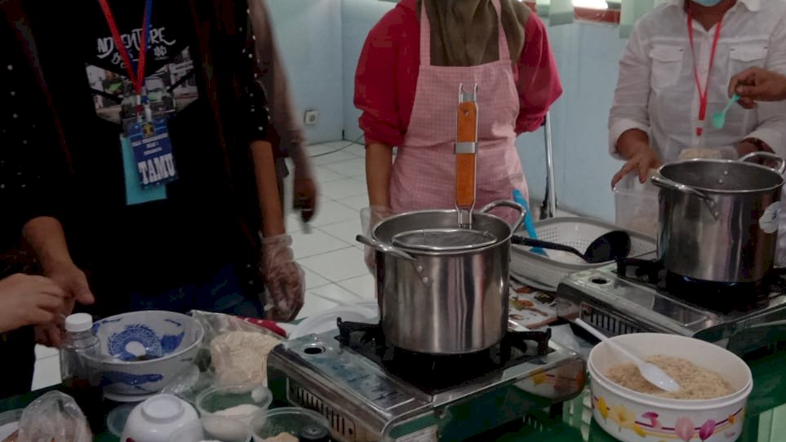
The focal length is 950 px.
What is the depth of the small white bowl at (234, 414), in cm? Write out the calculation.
Edge pixels: (195, 401), (271, 401)
Real size ≈ 10.8 cm
Size in pixels = 271 − 195 = 76 px
Distance from the camera = focal length × real size / size in pixels = 950 × 10.8 / 76 = 135.0 cm
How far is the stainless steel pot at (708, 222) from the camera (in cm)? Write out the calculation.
Edge pixels: (651, 180), (783, 180)
Real size ≈ 21.8 cm
Size in pixels = 783 − 651 = 132 px
Distance from the camera = focal length × real size / size in pixels = 950 × 21.8 / 132 = 156.9 cm
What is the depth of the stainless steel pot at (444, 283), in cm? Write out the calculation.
Edge pixels: (358, 240), (511, 240)
Real size ≈ 20.5 cm
Size in pixels = 511 − 358 = 153 px
Distance from the camera = focal length × real size / size in pixels = 950 × 20.5 / 153 = 127.3 cm
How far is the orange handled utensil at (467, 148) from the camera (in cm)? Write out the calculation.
Edge pixels: (467, 87), (463, 228)
Real size ≈ 30.3 cm
Size in pixels = √((467 − 463)² + (228 − 87)²) = 141 px
Distance from the camera = focal length × real size / size in pixels = 950 × 30.3 / 141 = 204.1 cm
